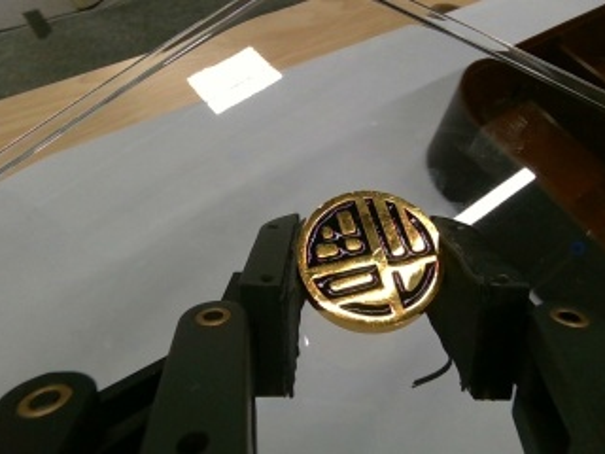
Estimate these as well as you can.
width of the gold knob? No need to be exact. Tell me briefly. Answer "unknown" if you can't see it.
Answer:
3cm or so.
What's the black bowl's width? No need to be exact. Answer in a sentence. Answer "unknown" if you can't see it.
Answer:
unknown
